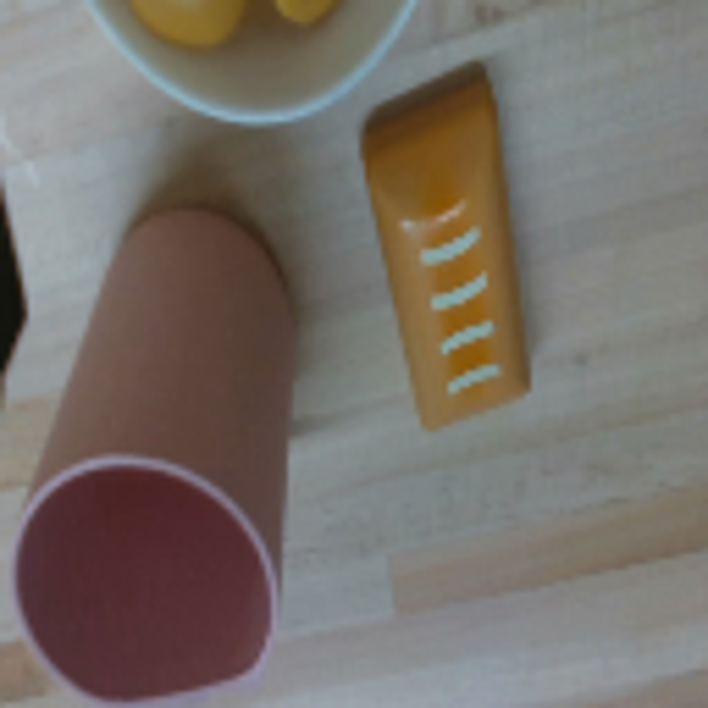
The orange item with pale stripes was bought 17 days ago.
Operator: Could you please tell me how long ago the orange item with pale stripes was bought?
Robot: 17 days ago
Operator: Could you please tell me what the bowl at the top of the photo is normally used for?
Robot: A bowl is normally used for holding or serving food.
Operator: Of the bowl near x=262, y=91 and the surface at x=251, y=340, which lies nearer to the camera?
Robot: the bowl near x=262, y=91
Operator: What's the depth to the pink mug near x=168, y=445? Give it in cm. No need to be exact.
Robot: 18 centimetres
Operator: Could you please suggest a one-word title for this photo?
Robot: Tabletop
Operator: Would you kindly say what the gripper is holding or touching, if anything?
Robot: The gripper does not appear to be holding or touching anything.
